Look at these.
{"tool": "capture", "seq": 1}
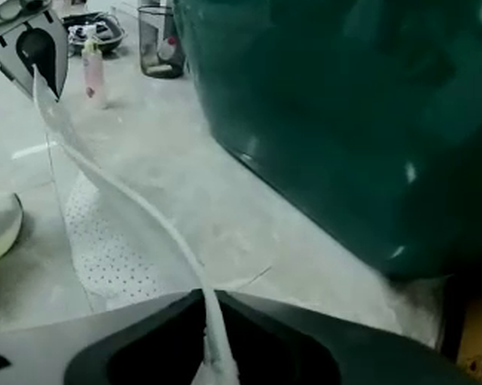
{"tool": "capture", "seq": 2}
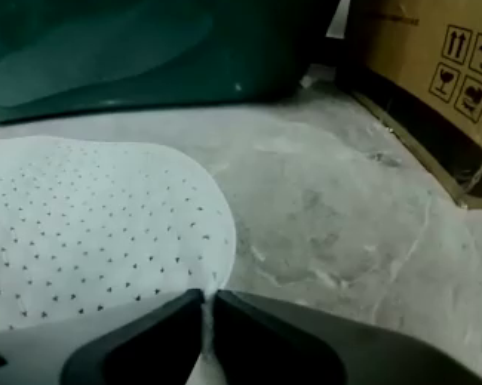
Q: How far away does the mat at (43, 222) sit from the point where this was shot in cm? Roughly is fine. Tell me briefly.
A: Maybe 15 centimetres.
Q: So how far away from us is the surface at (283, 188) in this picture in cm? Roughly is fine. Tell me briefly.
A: About 23 centimetres from the camera.
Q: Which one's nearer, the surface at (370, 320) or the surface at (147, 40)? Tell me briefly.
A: I'd say the surface at (370, 320).
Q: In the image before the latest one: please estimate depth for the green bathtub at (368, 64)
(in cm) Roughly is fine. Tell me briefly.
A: Roughly 28 centimetres.
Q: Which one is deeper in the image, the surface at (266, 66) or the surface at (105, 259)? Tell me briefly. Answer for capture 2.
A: The surface at (266, 66).
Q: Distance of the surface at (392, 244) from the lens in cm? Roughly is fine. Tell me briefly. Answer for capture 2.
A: 18 centimetres or so.
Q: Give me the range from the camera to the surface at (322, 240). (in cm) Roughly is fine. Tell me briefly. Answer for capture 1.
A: It's roughly 53 centimetres from the lens.
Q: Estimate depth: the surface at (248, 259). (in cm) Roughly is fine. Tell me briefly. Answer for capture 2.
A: Maybe 17 centimetres.
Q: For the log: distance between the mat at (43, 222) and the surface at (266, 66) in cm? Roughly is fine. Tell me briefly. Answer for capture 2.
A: ~36 centimetres
